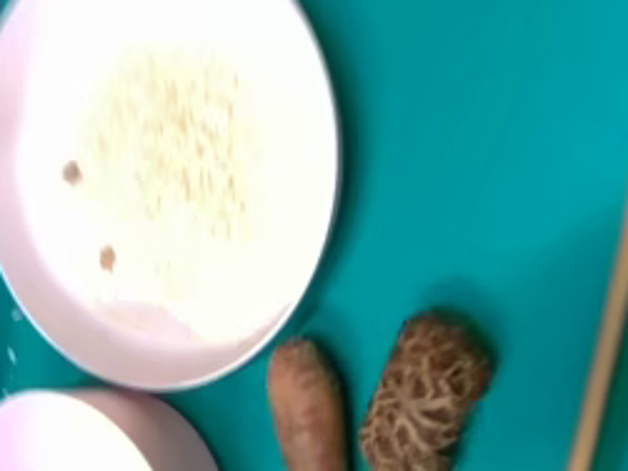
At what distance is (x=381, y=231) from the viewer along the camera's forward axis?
30.1 centimetres

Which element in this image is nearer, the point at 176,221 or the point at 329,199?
the point at 329,199

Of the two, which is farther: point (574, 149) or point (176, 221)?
point (176, 221)

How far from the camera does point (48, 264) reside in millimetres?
377

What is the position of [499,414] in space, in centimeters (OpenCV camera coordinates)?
(6.6, 6.3, 28.4)

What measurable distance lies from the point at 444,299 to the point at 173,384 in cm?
11.6

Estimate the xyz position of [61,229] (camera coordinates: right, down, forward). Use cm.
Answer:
(-11.2, -0.3, 37.5)

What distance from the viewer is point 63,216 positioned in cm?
37.3

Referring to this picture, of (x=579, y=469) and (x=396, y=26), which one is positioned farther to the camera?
(x=396, y=26)

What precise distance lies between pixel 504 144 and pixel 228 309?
12.9cm

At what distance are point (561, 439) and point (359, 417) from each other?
77 mm

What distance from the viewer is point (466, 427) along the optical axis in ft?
0.952

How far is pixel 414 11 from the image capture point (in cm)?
28.7

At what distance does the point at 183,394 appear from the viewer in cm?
35.5

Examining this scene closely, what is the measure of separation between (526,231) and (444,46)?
7.1 cm

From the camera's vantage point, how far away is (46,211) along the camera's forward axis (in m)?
0.377

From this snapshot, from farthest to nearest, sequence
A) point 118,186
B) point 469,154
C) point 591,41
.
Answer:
point 118,186 → point 469,154 → point 591,41

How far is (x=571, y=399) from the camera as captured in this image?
0.887 feet

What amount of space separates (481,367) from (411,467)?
41 mm

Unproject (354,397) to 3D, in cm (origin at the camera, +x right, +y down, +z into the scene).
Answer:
(1.6, 6.2, 31.3)

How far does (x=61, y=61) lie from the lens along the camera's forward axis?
35.9cm

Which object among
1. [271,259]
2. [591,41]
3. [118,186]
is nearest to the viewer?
[591,41]

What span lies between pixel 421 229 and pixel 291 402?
0.254 ft
